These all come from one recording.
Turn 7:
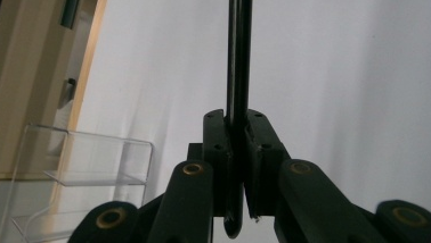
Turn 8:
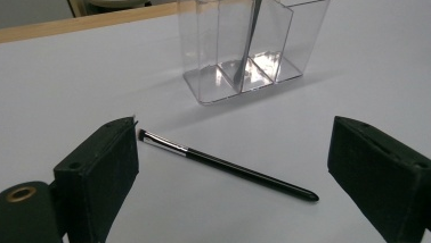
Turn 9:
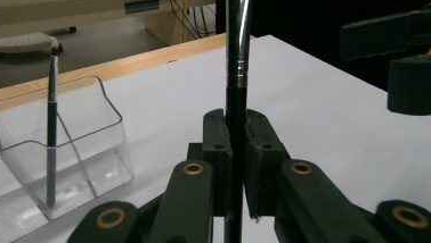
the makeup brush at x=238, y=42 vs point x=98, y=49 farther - point x=98, y=49
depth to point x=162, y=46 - 1.83 meters
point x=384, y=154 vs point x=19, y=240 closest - point x=19, y=240
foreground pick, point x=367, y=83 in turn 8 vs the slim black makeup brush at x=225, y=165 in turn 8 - the slim black makeup brush at x=225, y=165 in turn 8
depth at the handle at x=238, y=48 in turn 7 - 0.07 meters
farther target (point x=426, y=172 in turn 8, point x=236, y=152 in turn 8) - point x=236, y=152 in turn 8
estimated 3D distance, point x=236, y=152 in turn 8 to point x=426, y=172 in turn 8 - 0.15 meters
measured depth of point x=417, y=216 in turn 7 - 0.06 meters
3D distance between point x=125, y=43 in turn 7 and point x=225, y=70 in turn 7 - 0.19 meters
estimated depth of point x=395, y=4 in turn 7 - 0.15 meters
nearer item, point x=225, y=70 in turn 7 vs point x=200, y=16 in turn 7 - point x=225, y=70 in turn 7
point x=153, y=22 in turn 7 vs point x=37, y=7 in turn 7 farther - point x=37, y=7 in turn 7
